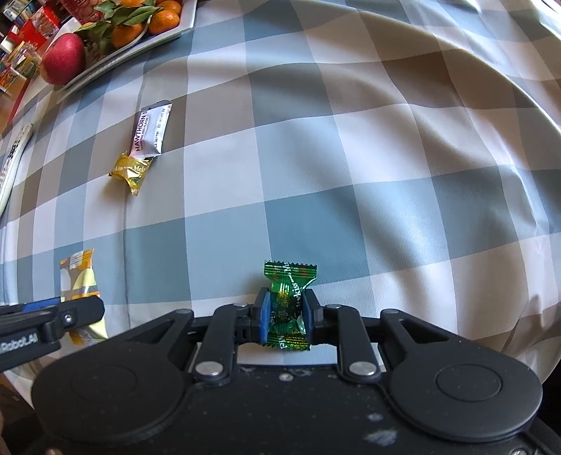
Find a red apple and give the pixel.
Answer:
[63,59]

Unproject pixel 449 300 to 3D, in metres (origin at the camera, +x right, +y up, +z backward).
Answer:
(0.113, -0.050, -0.154)

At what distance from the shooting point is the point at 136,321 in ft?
0.58

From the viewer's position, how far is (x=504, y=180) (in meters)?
0.15

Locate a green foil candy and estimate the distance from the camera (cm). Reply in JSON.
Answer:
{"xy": [289, 304], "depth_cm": 13.6}

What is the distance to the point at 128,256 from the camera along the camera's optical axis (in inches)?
7.47

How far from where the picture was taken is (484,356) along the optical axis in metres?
0.05

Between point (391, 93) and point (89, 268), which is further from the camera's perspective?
point (391, 93)

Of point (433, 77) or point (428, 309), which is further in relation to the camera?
point (433, 77)

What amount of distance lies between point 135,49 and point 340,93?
257 millimetres

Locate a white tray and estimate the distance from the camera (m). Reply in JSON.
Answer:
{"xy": [140, 43], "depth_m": 0.225}

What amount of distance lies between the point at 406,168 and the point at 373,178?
28 mm

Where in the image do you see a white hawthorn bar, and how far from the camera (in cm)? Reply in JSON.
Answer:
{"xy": [151, 131], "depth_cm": 19.8}

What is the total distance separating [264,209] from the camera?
18.4 cm

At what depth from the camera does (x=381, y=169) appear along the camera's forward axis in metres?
0.18

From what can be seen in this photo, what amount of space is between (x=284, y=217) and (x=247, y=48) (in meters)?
0.19

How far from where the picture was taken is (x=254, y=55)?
216 mm

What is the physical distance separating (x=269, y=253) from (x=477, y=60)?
10.20 inches

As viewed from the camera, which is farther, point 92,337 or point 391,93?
point 391,93

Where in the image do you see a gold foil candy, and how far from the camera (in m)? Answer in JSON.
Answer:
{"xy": [130, 170], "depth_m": 0.188}

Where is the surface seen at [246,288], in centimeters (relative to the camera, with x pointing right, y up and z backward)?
(-2.9, -4.1, -17.4)

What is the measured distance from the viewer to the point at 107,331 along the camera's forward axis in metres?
0.18
